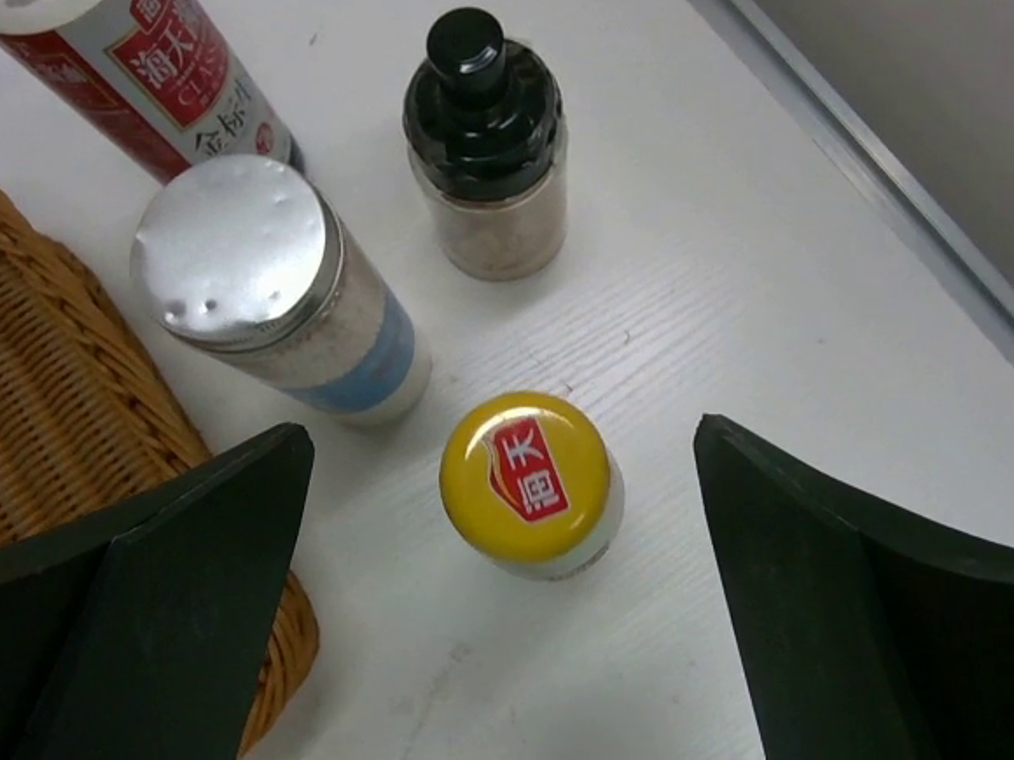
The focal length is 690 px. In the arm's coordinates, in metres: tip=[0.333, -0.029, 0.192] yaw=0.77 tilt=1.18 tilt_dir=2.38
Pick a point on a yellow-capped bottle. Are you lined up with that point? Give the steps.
Yellow-capped bottle: pixel (530, 481)
Going straight down, the gripper lands at: (500, 435)
Gap right in the image ≈ 0.008 m
Gap up in the image ≈ -0.012 m
Image right, in the arm's axes = (cos(yaw), sin(yaw)) = (cos(0.77), sin(0.77)) = (0.718, 0.696)
Image up, in the arm's axes = (-sin(yaw), cos(yaw)) = (-0.696, 0.718)
Move = gap right × image right + gap up × image up = 0.008 × (0.718, 0.696) + (-0.012) × (-0.696, 0.718) = (0.014, -0.003) m
New position = tip + move = (0.333, -0.029) + (0.014, -0.003) = (0.347, -0.032) m
Length of the move = √(0.014² + (-0.003)²) = 0.014 m
Lined up (within 0.02 m)? 0.014 < 0.02, so yes
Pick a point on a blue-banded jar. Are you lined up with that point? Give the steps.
Blue-banded jar: pixel (273, 287)
Going straight down, the gripper lands at: (500, 435)
Gap right in the image ≈ -0.065 m
Gap up in the image ≈ 0.046 m
Image right, in the arm's axes = (cos(yaw), sin(yaw)) = (cos(0.77), sin(0.77)) = (0.718, 0.696)
Image up, in the arm's axes = (-sin(yaw), cos(yaw)) = (-0.696, 0.718)
Move = gap right × image right + gap up × image up = -0.065 × (0.718, 0.696) + 0.046 × (-0.696, 0.718) = (-0.079, -0.012) m
New position = tip + move = (0.333, -0.029) + (-0.079, -0.012) = (0.254, -0.041) m
Length of the move = √((-0.079)² + (-0.012)²) = 0.080 m
Lined up (within 0.02 m)? 0.080 ≥ 0.02, so no
